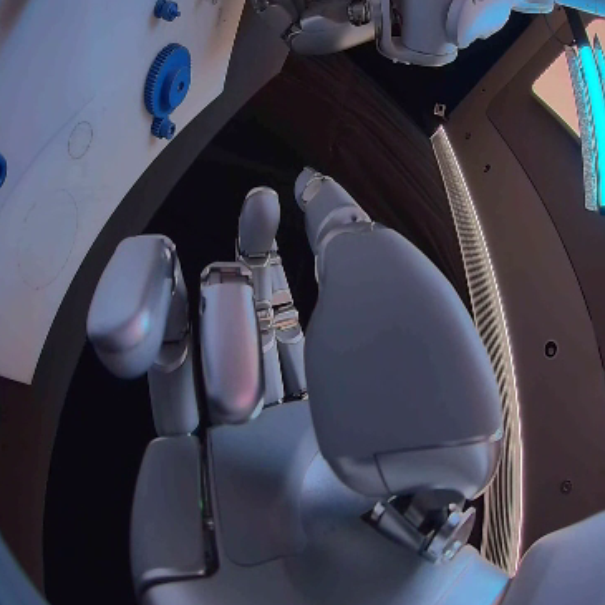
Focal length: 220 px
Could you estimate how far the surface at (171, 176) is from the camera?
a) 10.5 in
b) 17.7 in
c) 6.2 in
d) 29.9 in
a
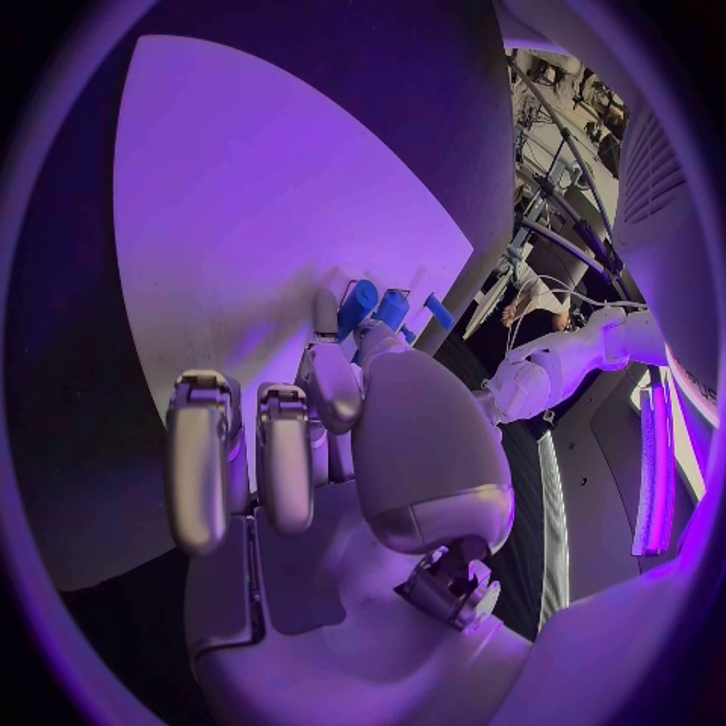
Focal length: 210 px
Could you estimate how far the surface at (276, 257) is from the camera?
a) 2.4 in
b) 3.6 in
b
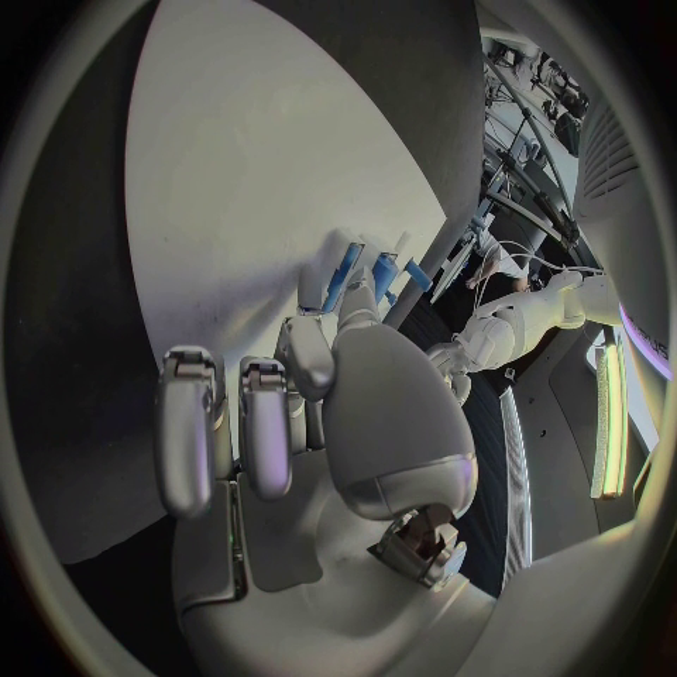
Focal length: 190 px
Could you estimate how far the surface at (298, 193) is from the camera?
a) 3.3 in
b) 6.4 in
a
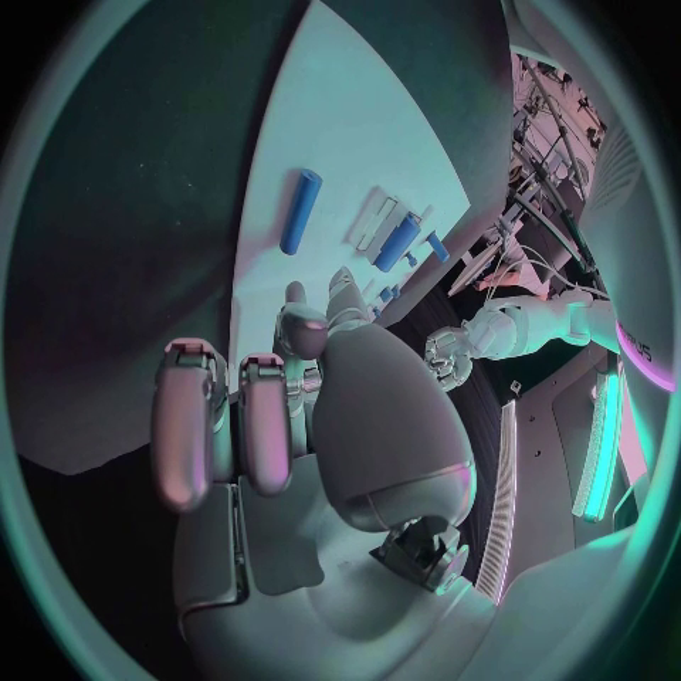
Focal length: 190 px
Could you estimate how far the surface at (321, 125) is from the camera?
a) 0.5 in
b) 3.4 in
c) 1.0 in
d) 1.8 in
b
